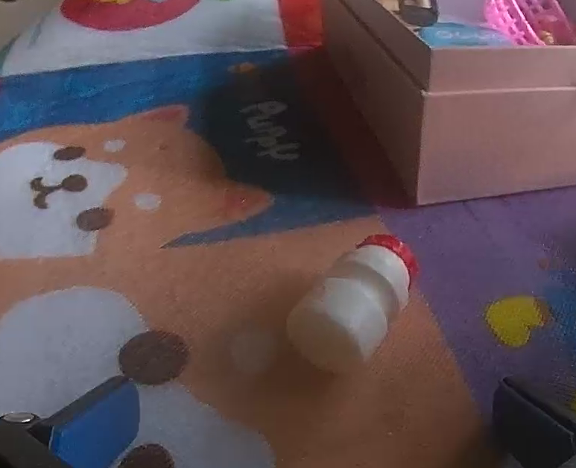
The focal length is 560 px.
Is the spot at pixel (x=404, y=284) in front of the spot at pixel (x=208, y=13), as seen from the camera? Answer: Yes
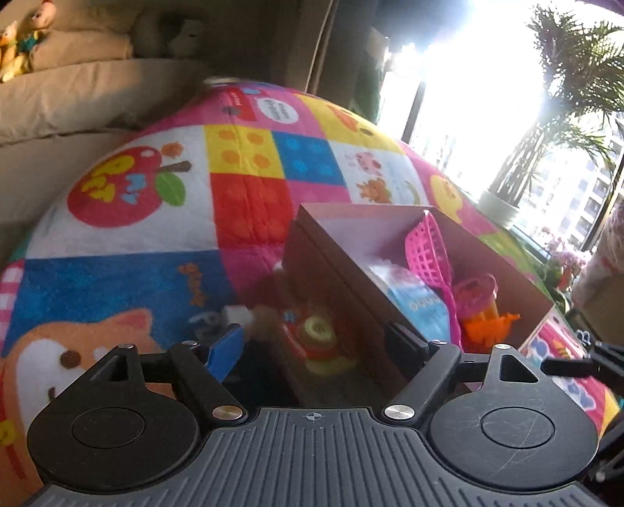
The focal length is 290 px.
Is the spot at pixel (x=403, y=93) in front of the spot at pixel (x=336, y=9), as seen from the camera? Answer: No
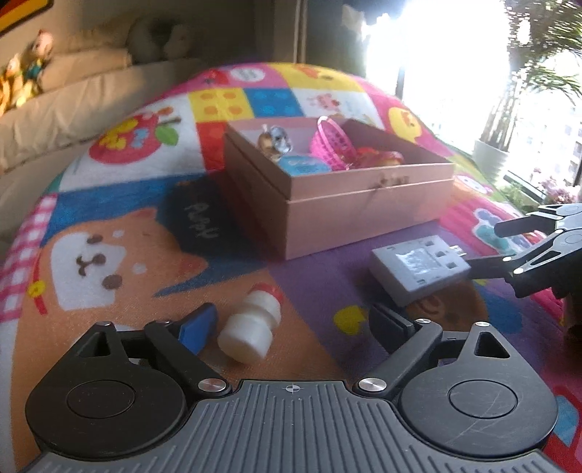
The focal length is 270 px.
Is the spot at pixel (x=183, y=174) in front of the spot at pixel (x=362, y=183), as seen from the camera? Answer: No
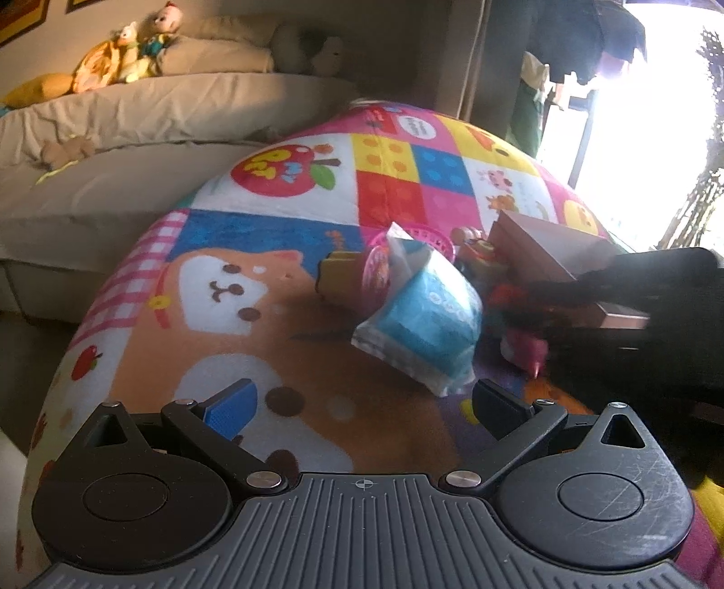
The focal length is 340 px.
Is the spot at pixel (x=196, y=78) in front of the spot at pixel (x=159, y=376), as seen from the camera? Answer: No
